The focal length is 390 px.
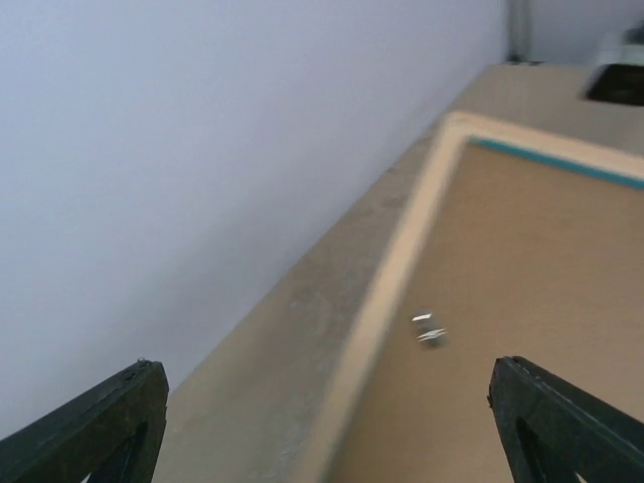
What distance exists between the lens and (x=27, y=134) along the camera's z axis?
0.871 feet

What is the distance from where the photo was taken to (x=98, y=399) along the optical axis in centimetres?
7.1

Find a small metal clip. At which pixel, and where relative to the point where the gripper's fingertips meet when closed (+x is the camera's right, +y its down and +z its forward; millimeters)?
(431, 330), offset (56, 13, 113)

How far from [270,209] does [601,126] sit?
0.414 meters

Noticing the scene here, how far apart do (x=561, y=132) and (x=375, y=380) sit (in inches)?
17.67

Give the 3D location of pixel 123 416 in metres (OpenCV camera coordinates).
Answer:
(-0.039, 0.034, 0.076)

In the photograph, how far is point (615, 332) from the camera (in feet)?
0.644

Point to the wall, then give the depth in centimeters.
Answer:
(151, 152), 32.8 centimeters

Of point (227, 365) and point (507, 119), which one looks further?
point (507, 119)

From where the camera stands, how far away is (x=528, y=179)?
0.226 meters

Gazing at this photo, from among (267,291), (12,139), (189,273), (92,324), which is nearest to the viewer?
(12,139)

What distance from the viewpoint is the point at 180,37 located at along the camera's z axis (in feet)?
1.013

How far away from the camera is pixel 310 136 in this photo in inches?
17.41

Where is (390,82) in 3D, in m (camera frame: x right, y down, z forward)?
(0.086, -0.205, 0.500)

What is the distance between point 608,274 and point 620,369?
48 millimetres

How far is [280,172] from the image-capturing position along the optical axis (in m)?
0.432

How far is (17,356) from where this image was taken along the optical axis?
316mm

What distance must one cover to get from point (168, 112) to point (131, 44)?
0.055 meters

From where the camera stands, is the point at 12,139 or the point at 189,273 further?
the point at 189,273
